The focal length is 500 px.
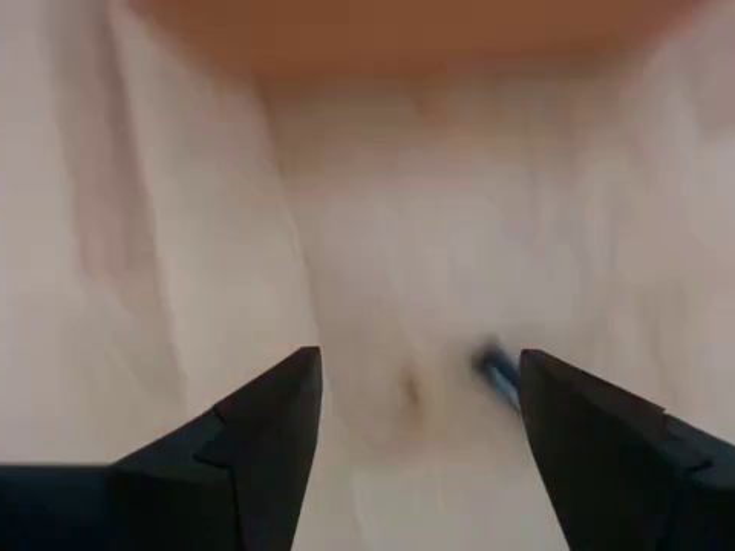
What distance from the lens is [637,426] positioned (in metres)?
0.07

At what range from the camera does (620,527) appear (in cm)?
6.9

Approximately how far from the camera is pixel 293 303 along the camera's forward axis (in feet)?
0.53

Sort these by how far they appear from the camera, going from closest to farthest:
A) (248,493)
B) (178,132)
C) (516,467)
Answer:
1. (248,493)
2. (516,467)
3. (178,132)

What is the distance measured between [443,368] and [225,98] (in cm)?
11.7

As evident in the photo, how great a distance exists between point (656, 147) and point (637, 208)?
0.076 feet

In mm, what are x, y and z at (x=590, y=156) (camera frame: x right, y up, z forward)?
(77, 41, 169)

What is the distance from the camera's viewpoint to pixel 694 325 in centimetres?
16.1

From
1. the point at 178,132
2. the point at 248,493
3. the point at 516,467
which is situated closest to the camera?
the point at 248,493

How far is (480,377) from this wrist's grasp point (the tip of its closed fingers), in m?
0.06

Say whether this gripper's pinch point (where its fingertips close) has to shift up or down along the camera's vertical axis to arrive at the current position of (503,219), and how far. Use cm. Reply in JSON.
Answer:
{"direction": "up", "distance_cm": 3.8}

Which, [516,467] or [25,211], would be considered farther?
[25,211]

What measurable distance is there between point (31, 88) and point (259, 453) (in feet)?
0.57

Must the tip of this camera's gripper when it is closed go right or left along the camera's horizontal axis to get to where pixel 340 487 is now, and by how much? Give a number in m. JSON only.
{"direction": "left", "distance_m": 0.021}

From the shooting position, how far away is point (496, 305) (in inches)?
6.29

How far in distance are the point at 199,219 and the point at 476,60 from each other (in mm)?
110

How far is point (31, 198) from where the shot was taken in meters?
0.17

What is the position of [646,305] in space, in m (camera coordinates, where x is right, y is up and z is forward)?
(0.093, -0.010, 0.162)

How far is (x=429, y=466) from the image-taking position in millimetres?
153

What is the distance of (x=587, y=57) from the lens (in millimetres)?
173

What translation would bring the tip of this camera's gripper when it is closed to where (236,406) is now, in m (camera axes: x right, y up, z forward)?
(-0.032, -0.001, -0.034)

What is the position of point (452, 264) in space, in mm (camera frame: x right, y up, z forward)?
(28, 4, 161)

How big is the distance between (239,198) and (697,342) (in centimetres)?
16.0

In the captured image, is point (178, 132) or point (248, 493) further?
point (178, 132)

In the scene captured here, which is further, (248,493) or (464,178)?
(464,178)

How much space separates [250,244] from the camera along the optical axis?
0.17 m

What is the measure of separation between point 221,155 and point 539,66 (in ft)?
0.38
